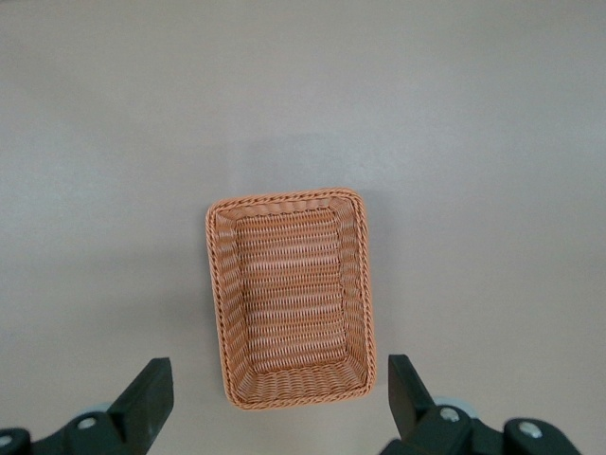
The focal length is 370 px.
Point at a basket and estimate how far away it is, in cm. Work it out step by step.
Location: (289, 251)
Endpoints: (283, 194), (303, 404)
Span in the image = √((303 − 283)² + (404 − 194)²) = 211 px
True span ≈ 34.0 cm
Distance from the camera = focal length × true span ÷ span in the image = 370 × 34.0 ÷ 211 = 59.6 cm
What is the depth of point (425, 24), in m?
0.597
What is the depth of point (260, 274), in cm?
62.5
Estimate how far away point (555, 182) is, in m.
0.627
